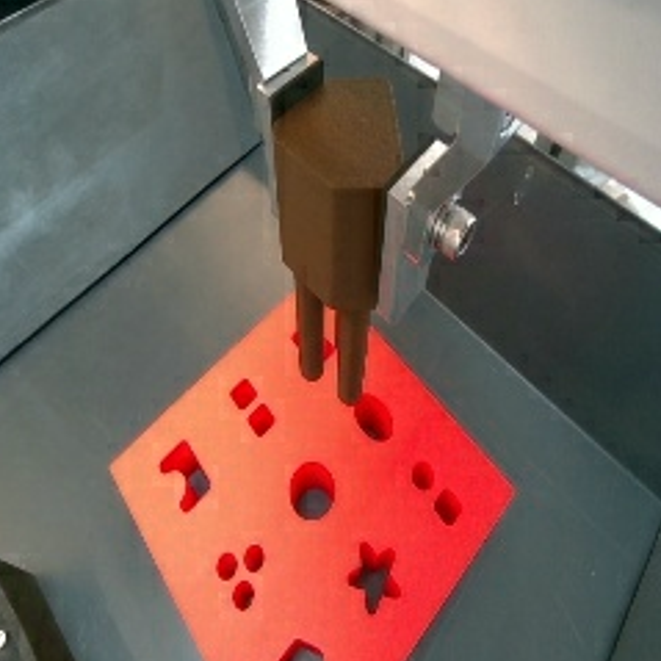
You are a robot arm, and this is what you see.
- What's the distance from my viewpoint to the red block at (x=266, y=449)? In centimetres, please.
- 34.7 cm.
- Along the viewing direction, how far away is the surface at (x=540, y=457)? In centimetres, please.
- 39.8 cm.
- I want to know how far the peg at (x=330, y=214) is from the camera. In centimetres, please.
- 11.9 cm.
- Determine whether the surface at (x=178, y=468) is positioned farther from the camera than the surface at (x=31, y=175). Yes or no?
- No.
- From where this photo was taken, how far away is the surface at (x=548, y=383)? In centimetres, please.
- 40.9 cm.
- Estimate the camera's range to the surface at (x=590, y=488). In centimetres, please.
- 38.7 cm.
